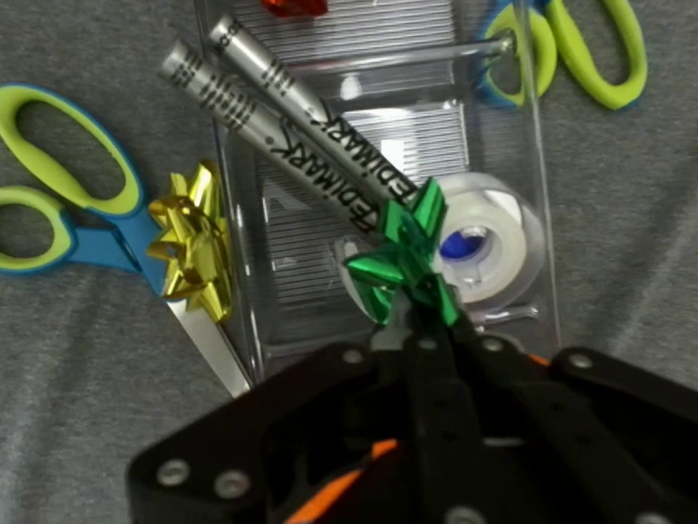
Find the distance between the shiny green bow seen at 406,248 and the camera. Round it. Estimated at 16cm.
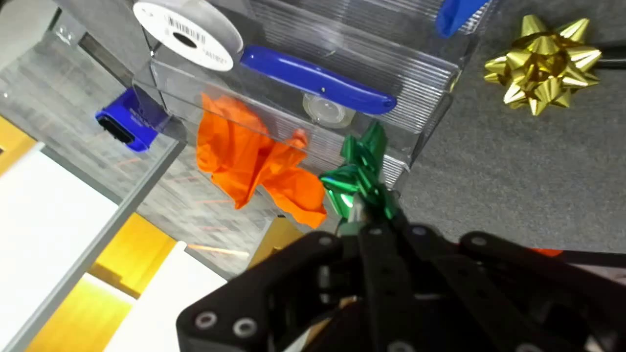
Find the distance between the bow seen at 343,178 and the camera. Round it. Estimated at 17cm.
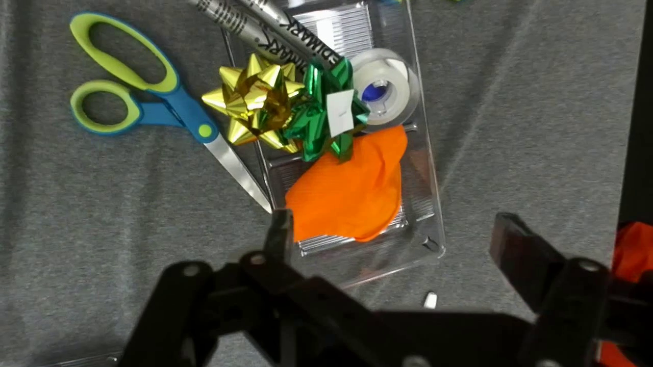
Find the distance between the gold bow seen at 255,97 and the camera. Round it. Estimated at 23cm.
